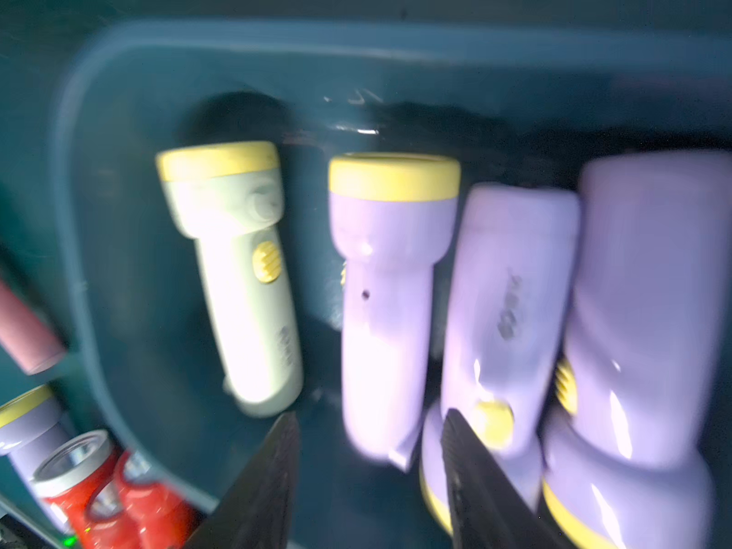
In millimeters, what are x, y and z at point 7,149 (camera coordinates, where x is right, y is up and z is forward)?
(-260, 84, 213)

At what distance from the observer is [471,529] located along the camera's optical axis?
8.0 cm

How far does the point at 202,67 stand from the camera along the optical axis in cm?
10.1

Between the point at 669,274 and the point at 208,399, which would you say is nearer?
the point at 669,274

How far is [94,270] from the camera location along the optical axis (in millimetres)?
118

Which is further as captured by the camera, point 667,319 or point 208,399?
point 208,399

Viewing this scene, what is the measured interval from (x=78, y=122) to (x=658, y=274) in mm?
181

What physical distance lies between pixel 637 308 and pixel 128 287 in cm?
18.5

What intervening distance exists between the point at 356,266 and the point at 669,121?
9.5cm

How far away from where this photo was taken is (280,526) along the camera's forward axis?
8.3 cm

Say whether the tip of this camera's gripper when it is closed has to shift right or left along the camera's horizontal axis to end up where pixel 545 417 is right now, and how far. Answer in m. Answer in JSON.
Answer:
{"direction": "right", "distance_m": 0.061}

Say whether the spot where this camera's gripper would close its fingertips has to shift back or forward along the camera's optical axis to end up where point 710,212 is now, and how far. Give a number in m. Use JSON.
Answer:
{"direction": "back", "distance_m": 0.018}

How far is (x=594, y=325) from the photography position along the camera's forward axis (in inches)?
3.70

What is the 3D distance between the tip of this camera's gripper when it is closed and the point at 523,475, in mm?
55

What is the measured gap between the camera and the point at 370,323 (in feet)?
0.371

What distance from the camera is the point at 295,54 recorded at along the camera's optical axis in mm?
75

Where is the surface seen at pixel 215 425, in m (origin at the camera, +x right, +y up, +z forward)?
(-0.074, -0.068, 0.151)

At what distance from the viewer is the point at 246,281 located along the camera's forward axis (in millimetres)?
126

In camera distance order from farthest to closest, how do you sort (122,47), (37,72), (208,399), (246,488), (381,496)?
1. (37,72)
2. (208,399)
3. (381,496)
4. (122,47)
5. (246,488)

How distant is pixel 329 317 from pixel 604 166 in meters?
0.127

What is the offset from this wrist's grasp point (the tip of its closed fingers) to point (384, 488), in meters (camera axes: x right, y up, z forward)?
(0.005, -0.038, 0.040)

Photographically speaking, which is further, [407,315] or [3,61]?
[3,61]

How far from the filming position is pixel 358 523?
0.126 m

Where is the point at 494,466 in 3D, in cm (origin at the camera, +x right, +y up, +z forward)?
(3.0, -4.2, 7.4)

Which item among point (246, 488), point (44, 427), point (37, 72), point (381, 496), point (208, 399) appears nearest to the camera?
point (246, 488)

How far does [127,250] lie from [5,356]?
1.038 feet

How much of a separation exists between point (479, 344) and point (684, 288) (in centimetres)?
5.3
